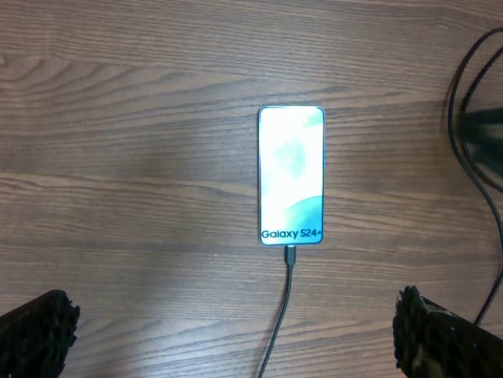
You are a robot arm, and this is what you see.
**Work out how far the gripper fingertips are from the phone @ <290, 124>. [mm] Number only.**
314

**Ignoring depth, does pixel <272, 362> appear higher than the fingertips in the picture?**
no

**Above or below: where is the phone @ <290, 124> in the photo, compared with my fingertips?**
above

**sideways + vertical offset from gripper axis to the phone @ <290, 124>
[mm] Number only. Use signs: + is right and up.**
(58, -31)

